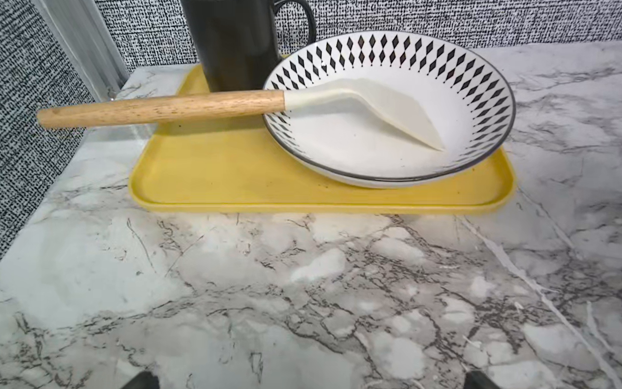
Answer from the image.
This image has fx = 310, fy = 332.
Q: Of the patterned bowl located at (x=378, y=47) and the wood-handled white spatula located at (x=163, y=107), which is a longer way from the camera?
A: the patterned bowl
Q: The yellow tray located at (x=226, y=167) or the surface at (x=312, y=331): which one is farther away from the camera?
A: the yellow tray located at (x=226, y=167)
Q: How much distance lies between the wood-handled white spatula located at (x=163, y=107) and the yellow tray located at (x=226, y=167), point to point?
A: approximately 6.6 cm
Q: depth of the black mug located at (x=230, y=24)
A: approximately 25.9 cm
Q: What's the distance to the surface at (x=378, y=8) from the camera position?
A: approximately 39.3 cm
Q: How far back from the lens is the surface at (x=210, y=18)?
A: approximately 25.6 cm
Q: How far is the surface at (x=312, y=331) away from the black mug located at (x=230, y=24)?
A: approximately 23.1 cm
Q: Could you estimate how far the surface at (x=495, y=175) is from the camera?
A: approximately 24.4 cm
